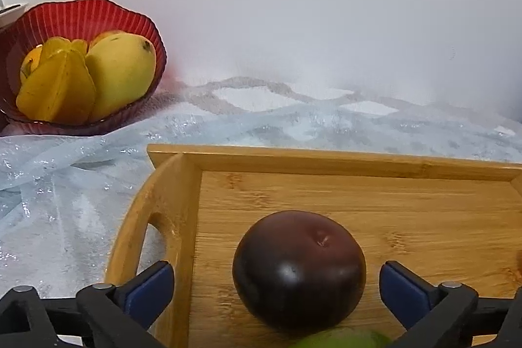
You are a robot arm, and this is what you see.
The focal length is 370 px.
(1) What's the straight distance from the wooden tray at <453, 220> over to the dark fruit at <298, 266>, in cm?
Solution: 17 cm
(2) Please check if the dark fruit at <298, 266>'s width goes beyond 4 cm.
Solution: yes
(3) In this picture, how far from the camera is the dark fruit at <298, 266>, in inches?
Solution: 6 in
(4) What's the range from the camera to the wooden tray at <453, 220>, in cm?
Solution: 26 cm
